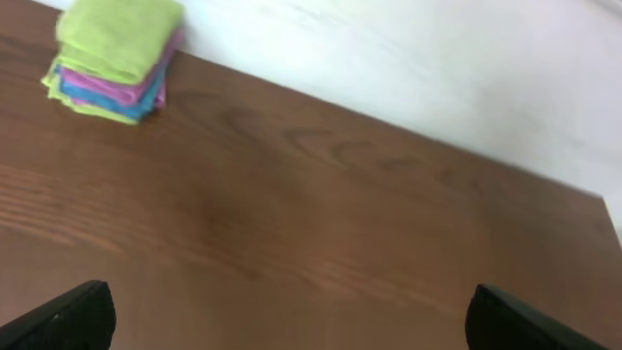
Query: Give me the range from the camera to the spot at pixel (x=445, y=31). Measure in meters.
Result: around 0.631 m
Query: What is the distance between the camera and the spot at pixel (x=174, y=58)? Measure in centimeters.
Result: around 63.3 cm
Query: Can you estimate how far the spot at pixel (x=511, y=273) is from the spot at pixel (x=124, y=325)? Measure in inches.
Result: around 27.1 in
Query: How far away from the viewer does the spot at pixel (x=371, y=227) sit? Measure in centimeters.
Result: around 66.7 cm
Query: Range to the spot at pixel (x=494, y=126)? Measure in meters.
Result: around 0.825 m
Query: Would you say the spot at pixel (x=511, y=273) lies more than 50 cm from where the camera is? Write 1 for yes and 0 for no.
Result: 1
